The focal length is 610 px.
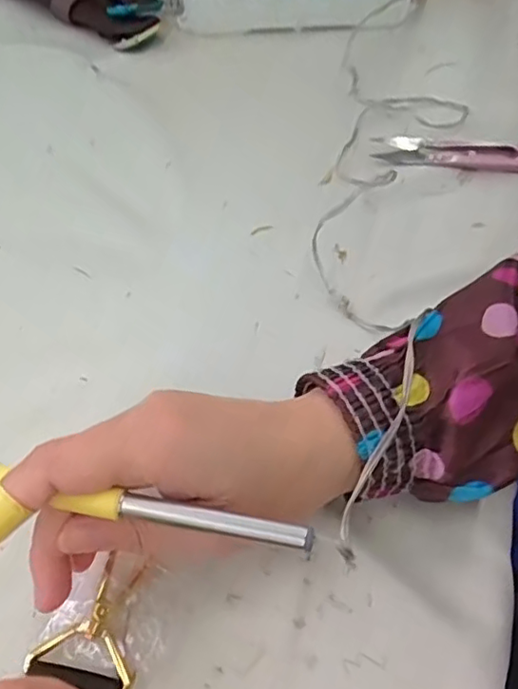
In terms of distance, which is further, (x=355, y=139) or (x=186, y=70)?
(x=186, y=70)

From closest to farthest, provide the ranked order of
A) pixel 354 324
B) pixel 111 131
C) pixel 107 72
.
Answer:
pixel 354 324
pixel 111 131
pixel 107 72

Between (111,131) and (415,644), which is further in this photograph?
(111,131)

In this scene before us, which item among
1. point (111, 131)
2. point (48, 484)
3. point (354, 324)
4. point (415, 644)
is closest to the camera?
point (48, 484)

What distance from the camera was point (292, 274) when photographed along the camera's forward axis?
36.7 cm

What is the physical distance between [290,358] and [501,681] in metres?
0.181

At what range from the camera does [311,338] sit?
0.336 meters

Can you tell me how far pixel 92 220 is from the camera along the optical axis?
0.390 metres

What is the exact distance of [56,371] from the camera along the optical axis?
0.320 metres

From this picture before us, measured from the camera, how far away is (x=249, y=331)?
0.346m

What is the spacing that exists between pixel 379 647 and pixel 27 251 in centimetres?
29.3

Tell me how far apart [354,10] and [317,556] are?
468mm

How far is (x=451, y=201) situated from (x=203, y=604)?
0.981 feet

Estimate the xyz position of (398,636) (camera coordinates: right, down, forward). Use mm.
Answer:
(57, 120, 236)

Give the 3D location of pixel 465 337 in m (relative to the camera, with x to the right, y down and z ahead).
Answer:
(0.081, -0.002, 0.245)

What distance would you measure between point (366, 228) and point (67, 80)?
0.267 meters

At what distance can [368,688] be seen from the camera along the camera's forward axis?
225mm

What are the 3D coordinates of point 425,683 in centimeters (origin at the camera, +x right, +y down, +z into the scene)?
(6.6, 13.4, 22.6)

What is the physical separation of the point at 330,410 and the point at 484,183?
0.257 m

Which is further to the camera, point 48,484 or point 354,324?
point 354,324

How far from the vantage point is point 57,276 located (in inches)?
14.14

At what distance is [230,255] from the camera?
380 mm

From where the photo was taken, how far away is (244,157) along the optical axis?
1.447 ft
